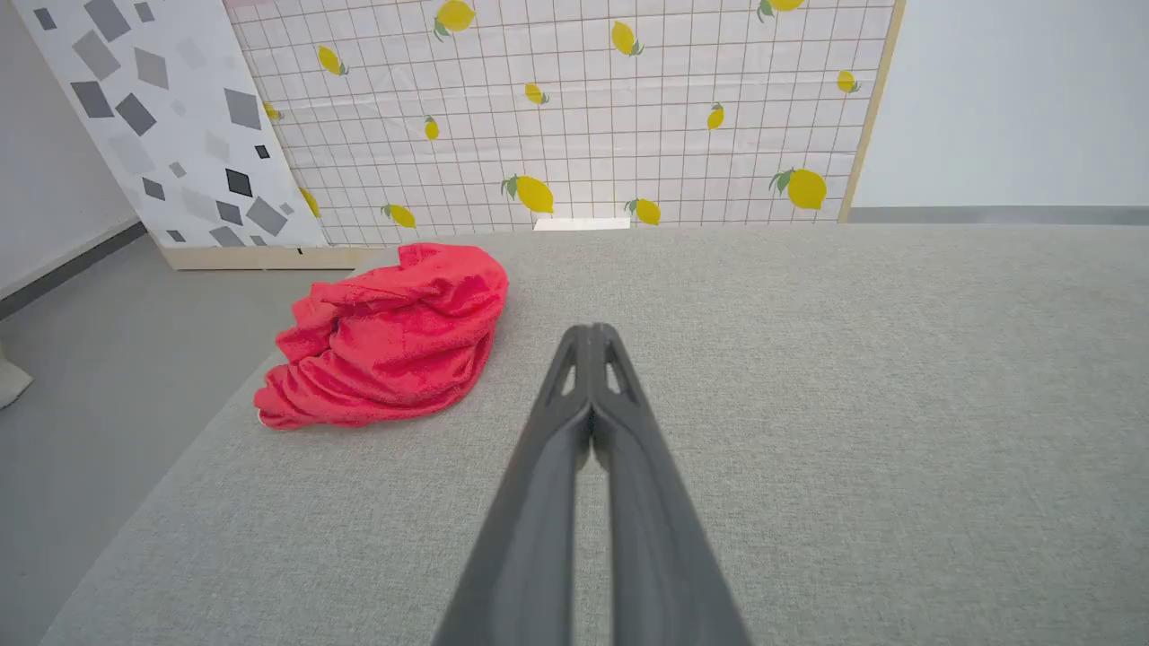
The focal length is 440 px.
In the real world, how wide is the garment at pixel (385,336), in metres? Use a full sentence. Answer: The estimated width of the garment at pixel (385,336) is 0.103 m.
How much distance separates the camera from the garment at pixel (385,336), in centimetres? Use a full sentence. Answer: From the viewpoint of this photo, the garment at pixel (385,336) is 28.9 cm away.
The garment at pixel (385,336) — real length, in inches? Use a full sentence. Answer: The maximum extent of the garment at pixel (385,336) is roughly 6.4 in.
